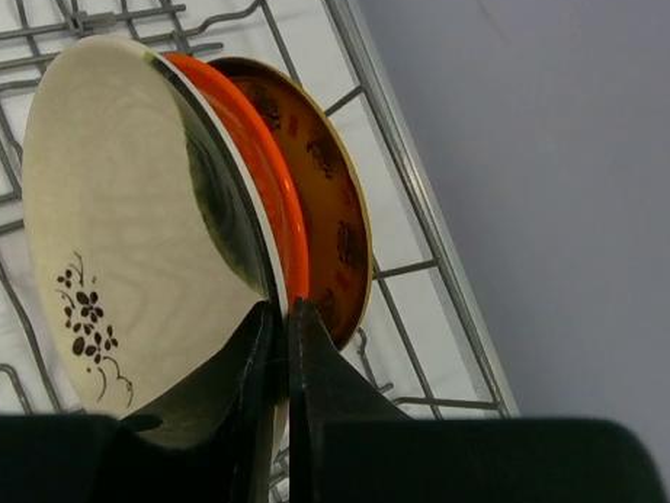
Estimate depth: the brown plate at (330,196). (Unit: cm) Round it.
24 centimeters
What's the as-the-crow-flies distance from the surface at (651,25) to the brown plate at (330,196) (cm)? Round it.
21 centimeters
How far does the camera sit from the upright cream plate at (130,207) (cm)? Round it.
19 centimeters
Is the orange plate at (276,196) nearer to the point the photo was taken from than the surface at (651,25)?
yes
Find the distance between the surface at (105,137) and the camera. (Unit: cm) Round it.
18 centimeters
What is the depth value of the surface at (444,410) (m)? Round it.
0.40 meters
